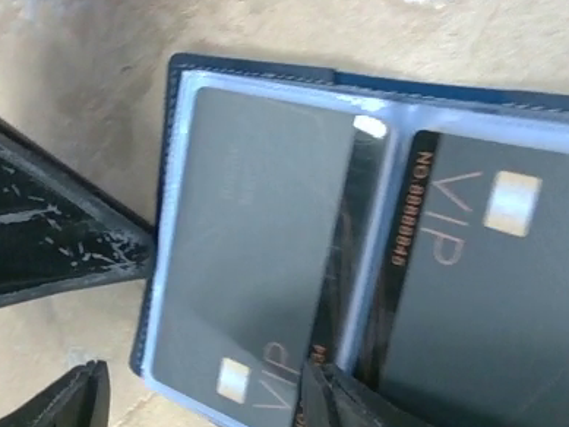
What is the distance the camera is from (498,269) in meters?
0.13

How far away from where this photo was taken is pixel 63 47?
232 millimetres

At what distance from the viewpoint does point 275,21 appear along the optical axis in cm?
17.6

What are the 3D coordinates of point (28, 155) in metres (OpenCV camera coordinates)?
(-0.070, -0.016, 0.166)

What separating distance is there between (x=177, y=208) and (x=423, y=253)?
0.236 feet

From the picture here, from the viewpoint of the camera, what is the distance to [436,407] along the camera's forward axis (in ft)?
0.44

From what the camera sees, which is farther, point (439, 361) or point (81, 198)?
point (81, 198)

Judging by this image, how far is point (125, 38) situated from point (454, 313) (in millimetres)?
143

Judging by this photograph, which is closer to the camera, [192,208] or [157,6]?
[192,208]

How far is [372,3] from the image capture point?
0.16 meters

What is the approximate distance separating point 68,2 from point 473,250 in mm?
176

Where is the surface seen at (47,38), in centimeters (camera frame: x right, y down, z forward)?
(-9.1, -6.7, 23.8)

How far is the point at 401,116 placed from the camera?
141 mm

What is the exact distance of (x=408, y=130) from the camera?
13.9cm

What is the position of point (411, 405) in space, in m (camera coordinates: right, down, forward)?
(0.027, 0.041, 0.138)

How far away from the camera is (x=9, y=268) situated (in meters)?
0.17

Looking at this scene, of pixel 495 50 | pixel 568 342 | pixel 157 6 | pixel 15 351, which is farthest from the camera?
pixel 15 351

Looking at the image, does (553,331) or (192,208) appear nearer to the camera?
(553,331)

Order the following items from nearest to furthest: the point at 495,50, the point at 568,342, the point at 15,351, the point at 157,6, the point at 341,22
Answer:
the point at 568,342 < the point at 495,50 < the point at 341,22 < the point at 157,6 < the point at 15,351

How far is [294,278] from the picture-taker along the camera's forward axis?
157 millimetres

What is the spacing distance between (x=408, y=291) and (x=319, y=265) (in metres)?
0.02

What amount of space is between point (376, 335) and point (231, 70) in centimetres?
8.4
